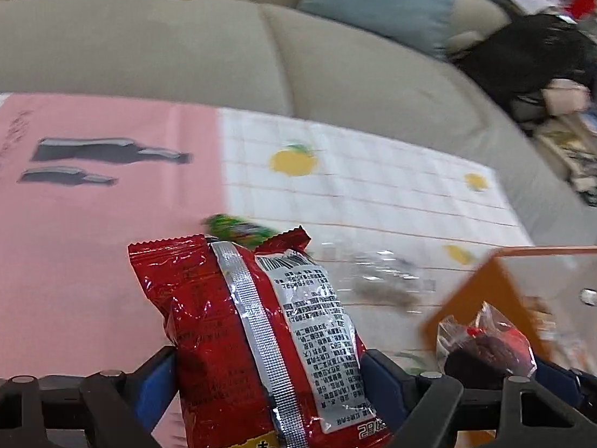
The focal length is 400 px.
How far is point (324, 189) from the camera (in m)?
0.465
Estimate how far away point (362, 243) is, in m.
0.423
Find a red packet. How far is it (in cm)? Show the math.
Position in the image: (271, 349)
Endpoints: (177, 378), (352, 324)
Apparent span = sqrt((352 - 177)^2 + (378 - 324)^2) = 183 px
True span ≈ 6.5 cm
Distance from the camera = focal length * true span / apparent span = 400 * 6.5 / 183 = 14.2 cm
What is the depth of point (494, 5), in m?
1.138
